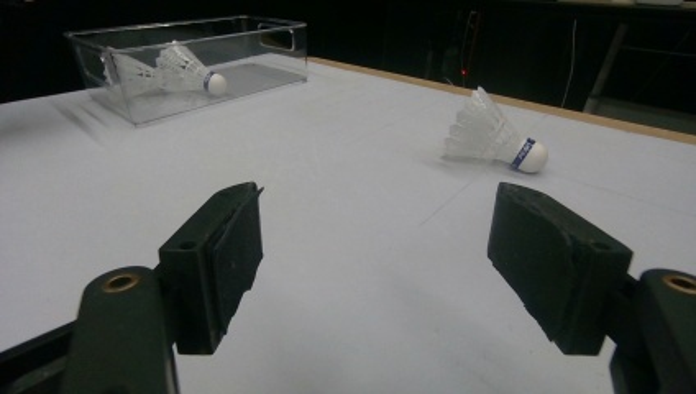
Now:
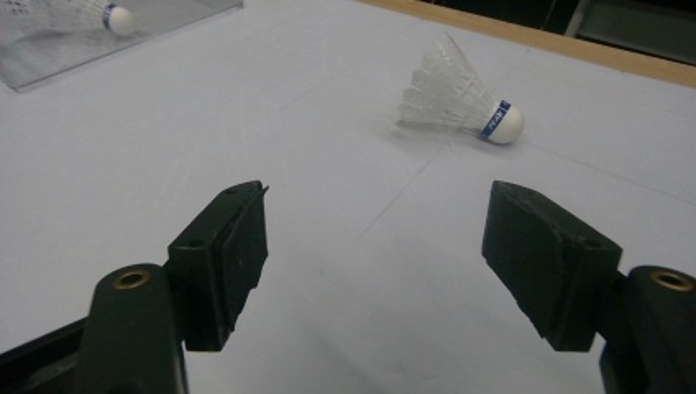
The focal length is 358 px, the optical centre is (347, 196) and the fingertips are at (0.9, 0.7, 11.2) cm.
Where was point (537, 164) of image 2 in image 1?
[560, 188]
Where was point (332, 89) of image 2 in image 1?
[385, 134]
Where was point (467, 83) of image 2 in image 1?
[499, 123]
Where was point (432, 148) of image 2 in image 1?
[472, 174]
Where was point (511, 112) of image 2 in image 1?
[536, 146]
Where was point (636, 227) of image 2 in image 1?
[648, 234]
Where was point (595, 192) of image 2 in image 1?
[612, 208]
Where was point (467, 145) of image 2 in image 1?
[500, 173]
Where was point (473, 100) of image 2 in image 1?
[505, 137]
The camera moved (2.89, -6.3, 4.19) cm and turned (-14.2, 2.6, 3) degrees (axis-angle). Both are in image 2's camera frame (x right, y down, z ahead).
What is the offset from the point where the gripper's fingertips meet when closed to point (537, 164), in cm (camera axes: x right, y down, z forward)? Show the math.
In image 1: (560, 188)
Lens distortion: small
Corrected for the turn = (560, 188) rotated by (14.2, -2.6, -3) degrees = (544, 87)
Disparity in y = 87 - 164 = -77 px
Pixels from centre = 87 - 196 = -109 px
Depth = (focal length * move down - pixels from centre * move ahead) / disparity = (358 * (-6.3) - (-109) * 4.19) / (-77) = (-2255.4 - (-456.71)) / (-77) = -1798.69 / (-77) = 23.4 cm
Right of the camera = (x - centre x) * depth / focal length = (537 - 347) * 23.4 / 358 = 12.4 cm
Down from the camera = (y - centre y) * depth / focal length = (164 - 196) * 23.4 / 358 = -2.1 cm
From the fingertips = (right, down, depth) - fingertips = (12.4, -2.1, 23.4) - (0.9, 0.7, 11.2) = (11.5, -2.8, 12.2) cm
Between the fingers? no
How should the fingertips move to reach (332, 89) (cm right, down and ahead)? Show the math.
In image 1: (385, 134)
Lens distortion: small
Corrected for the turn = (385, 134) rotated by (14.2, -2.6, -3) degrees = (365, 35)
Disparity in y = 35 - 89 = -54 px
Pixels from centre = 35 - 196 = -161 px
Depth = (focal length * move down - pixels from centre * move ahead) / disparity = (358 * (-6.3) - (-161) * 4.19) / (-54) = (-2255.4 - (-674.59)) / (-54) = -1580.81 / (-54) = 29.3 cm
Right of the camera = (x - centre x) * depth / focal length = (332 - 347) * 29.3 / 358 = -1.2 cm
Down from the camera = (y - centre y) * depth / focal length = (89 - 196) * 29.3 / 358 = -8.8 cm
From the fingertips = (right, down, depth) - fingertips = (-1.2, -8.8, 29.3) - (0.9, 0.7, 11.2) = (-2.1, -9.5, 18.1) cm
Between the fingers? no
